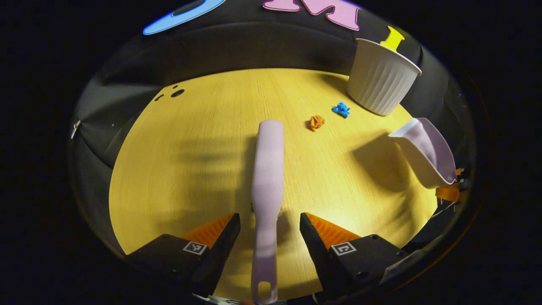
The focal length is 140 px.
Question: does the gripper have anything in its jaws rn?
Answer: A long pale lilac handled tool lies between the open jaws, but they don't look closed on it.

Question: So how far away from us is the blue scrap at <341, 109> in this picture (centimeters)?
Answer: ~27.4cm

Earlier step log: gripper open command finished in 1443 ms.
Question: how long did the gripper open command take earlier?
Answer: It took 1443 ms.

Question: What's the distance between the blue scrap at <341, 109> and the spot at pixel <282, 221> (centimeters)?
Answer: ~29.4cm

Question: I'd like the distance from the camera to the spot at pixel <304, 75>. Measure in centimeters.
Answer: ~38.9cm

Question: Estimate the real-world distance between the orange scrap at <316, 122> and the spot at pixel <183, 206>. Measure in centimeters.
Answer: ~28.6cm

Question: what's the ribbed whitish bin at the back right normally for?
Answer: It's normally used for holding trash or other small items.

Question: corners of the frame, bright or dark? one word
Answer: Dark

